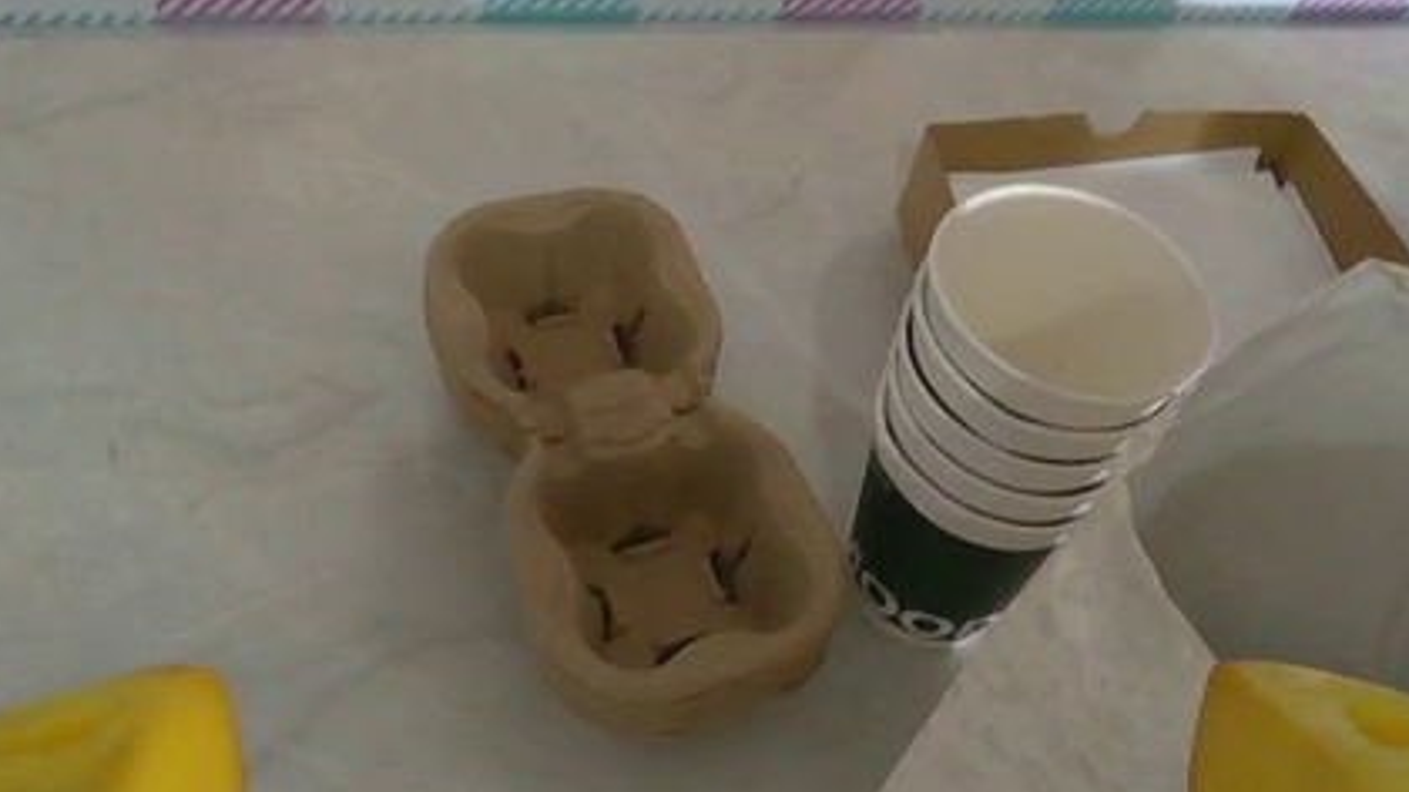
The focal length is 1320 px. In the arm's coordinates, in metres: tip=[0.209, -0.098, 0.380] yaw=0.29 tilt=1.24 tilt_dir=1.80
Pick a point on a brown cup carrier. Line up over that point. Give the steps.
Brown cup carrier: pixel (675, 555)
Going straight down, the gripper lands: below the picture
Offset right in the picture: about 0.040 m
Offset up in the picture: about 0.220 m
Picture right, in the arm's axes = (cos(yaw), sin(yaw)) = (cos(0.29), sin(0.29)) = (0.958, 0.286)
Picture up, in the arm's axes = (-sin(yaw), cos(yaw)) = (-0.286, 0.958)
Move = offset right * picture right + offset up * picture up = 0.040 * (0.958, 0.286) + 0.220 * (-0.286, 0.958) = (-0.025, 0.222) m
New position = tip + move = (0.209, -0.098) + (-0.025, 0.222) = (0.184, 0.124) m
Distance to move = sqrt((-0.025)^2 + 0.222^2) = 0.223 m
Lined up before the move (within 0.02 m)? 0.223 >= 0.02, so no
